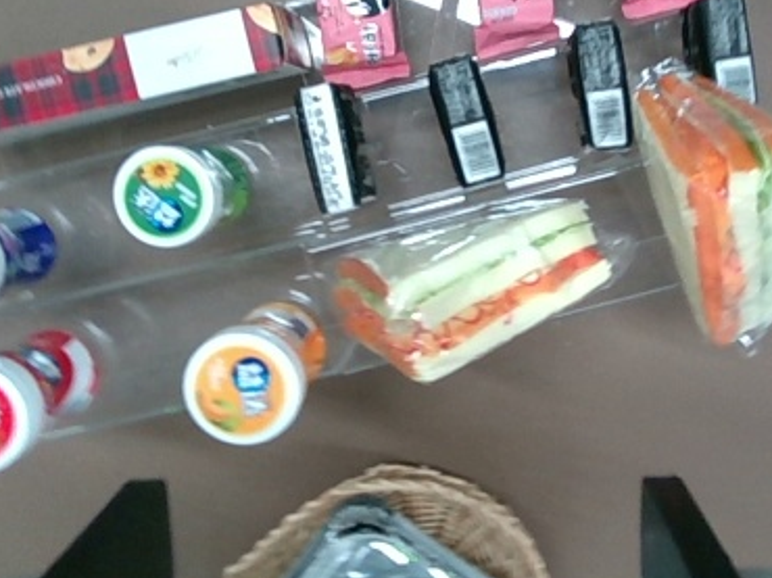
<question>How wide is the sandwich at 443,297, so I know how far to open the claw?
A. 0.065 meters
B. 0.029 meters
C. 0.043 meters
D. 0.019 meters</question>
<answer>A.</answer>
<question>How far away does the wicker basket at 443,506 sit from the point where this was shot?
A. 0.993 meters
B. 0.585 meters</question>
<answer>B.</answer>
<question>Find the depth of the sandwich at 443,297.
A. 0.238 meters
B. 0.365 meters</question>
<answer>B.</answer>
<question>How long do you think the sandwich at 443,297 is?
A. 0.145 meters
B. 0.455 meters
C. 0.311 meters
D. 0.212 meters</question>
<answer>A.</answer>
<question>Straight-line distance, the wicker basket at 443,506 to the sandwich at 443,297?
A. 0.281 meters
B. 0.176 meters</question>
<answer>A.</answer>
